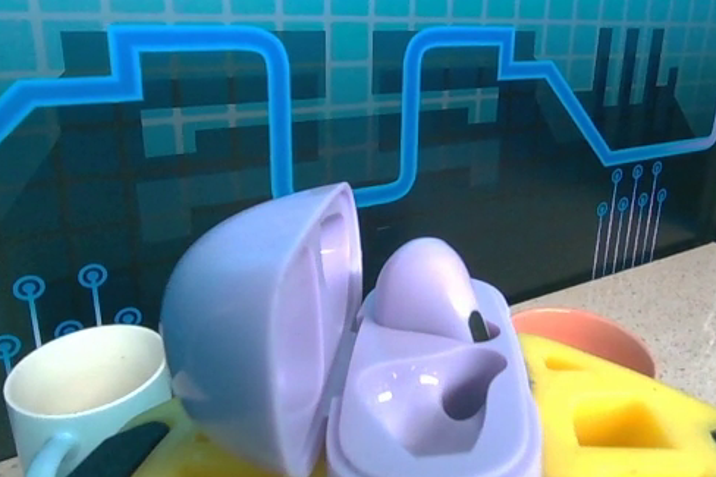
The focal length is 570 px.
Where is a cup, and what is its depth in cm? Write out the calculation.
Location: (592, 330)
Opposite edges: (522, 311), (650, 354)
Size in the image = sqrt((650 - 522)**2 + (354 - 311)**2) = 135 px
True size ~ 10.0 cm
Depth = focal length * true size / size in the image = 570 * 10.0 / 135 = 42.2 cm
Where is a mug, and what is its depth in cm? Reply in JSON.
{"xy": [78, 391], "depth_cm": 34.5}
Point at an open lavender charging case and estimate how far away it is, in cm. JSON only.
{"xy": [430, 391], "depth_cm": 6.3}
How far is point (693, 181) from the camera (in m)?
0.762
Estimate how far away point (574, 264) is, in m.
0.675
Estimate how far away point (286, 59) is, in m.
0.430
